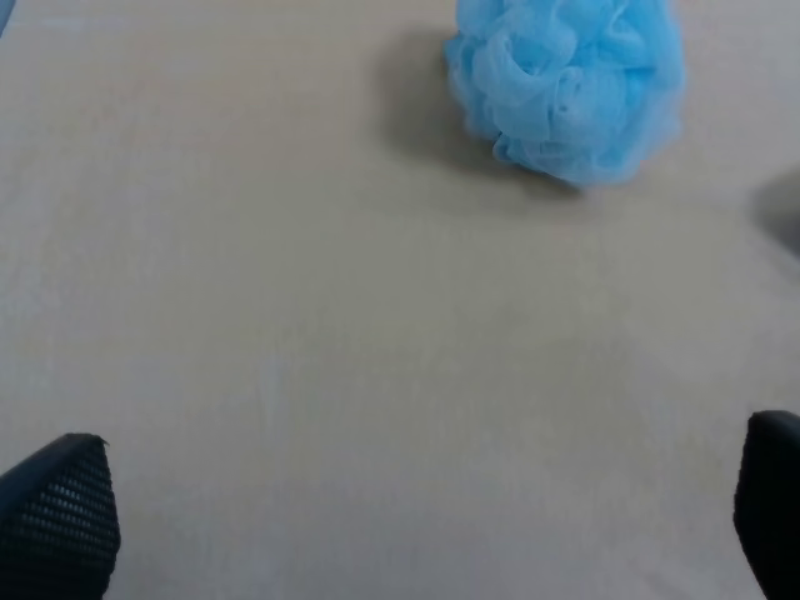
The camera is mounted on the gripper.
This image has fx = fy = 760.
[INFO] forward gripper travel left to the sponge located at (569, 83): 0.312 m
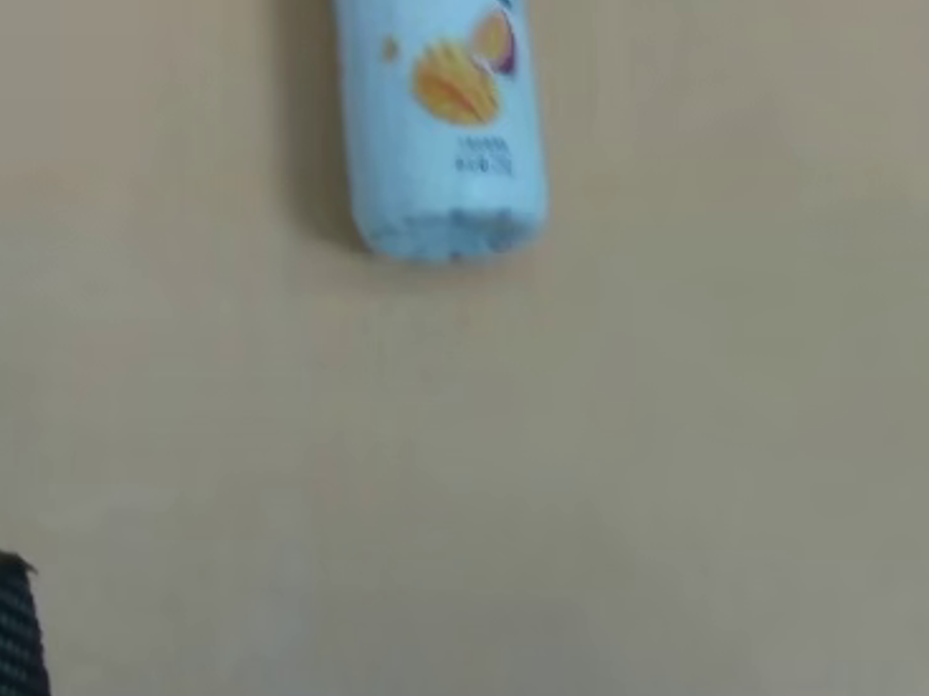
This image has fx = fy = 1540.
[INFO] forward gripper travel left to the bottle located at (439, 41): 0.275 m
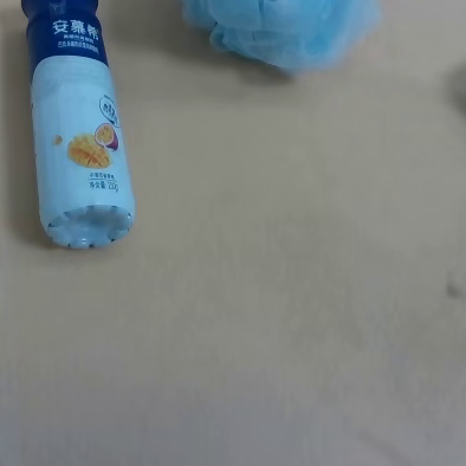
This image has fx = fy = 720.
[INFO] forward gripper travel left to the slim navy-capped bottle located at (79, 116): 0.271 m
